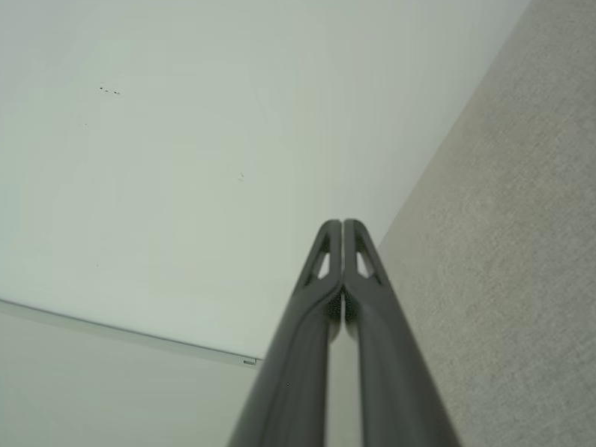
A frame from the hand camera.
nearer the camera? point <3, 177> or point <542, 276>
Point <542, 276> sits closer.
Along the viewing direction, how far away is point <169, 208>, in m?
0.798 m.
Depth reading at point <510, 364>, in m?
0.205 m.
